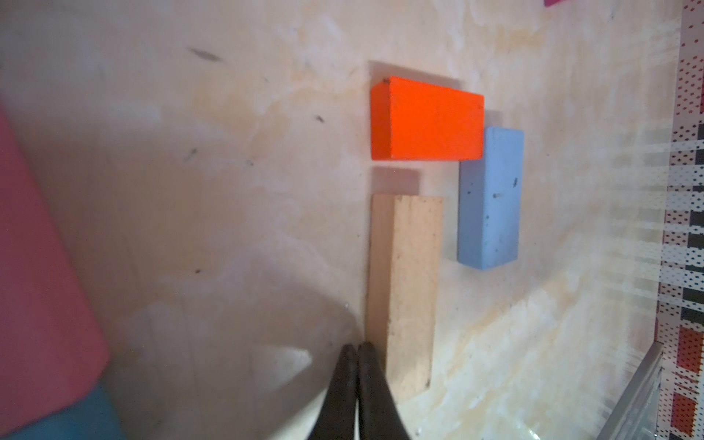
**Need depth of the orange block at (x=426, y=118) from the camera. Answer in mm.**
88 mm

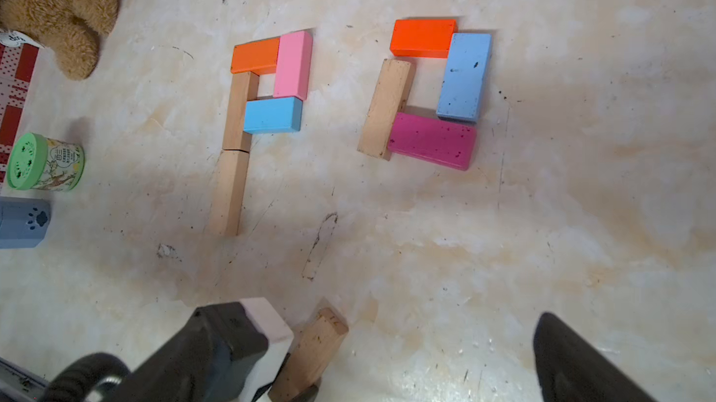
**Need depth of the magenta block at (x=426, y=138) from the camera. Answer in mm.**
245 mm

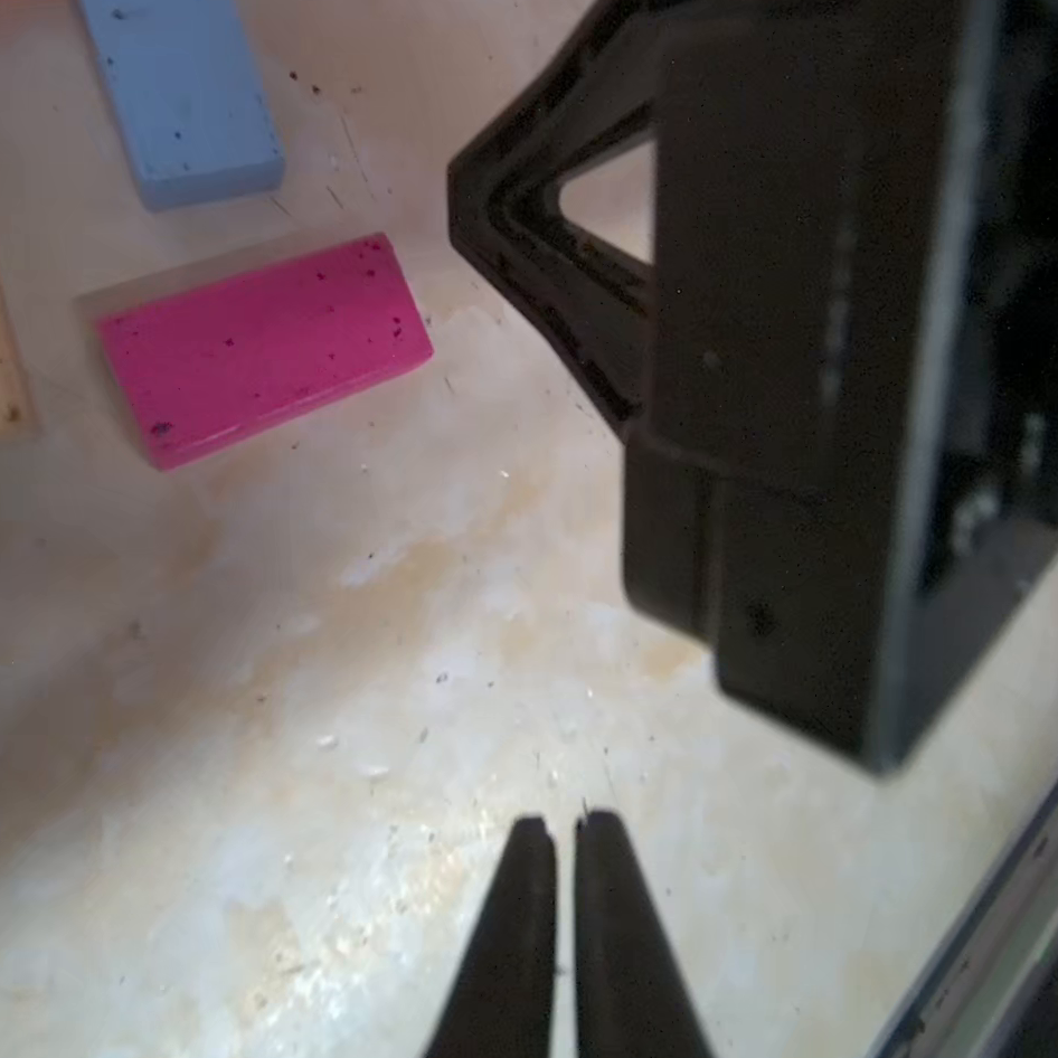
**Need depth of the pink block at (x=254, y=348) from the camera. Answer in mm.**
153 mm

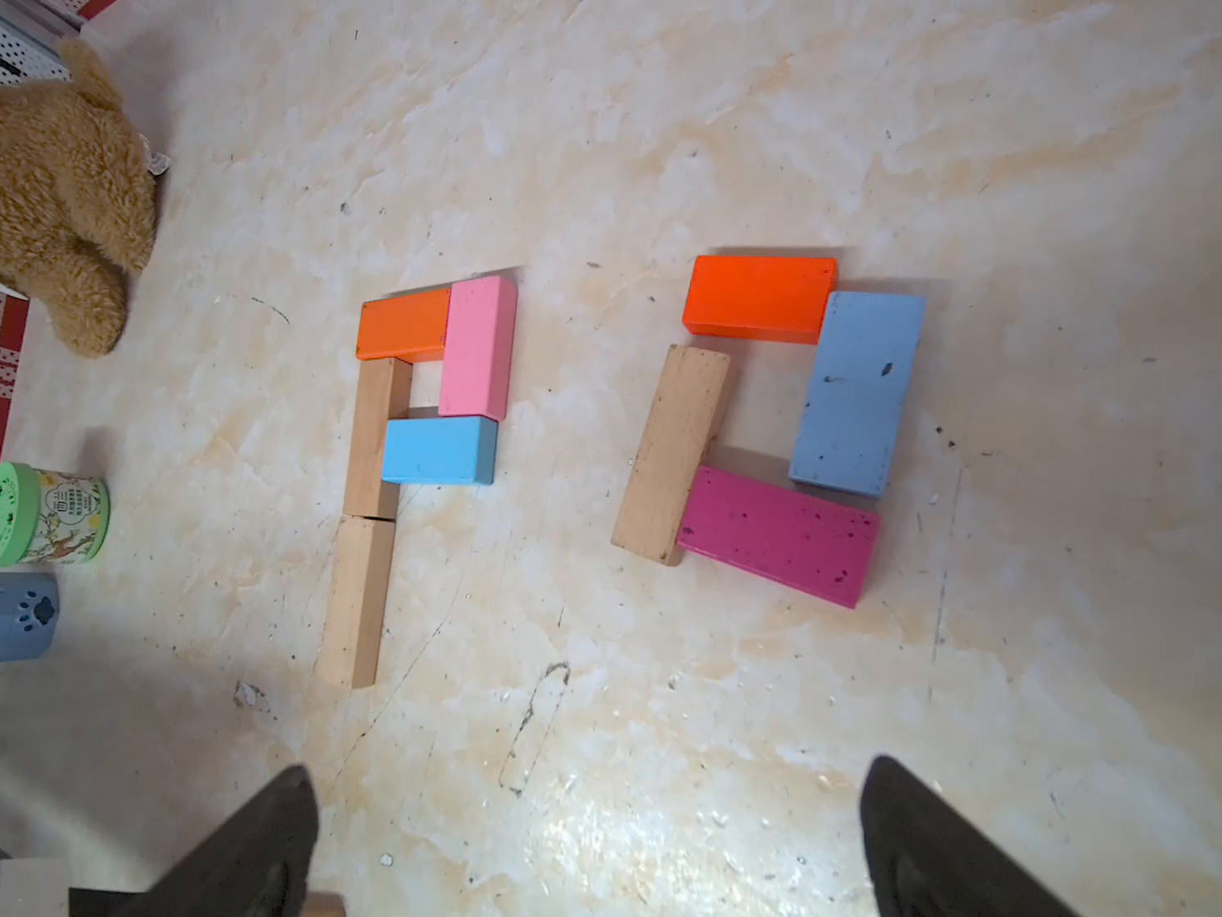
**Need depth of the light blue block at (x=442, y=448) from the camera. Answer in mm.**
255 mm

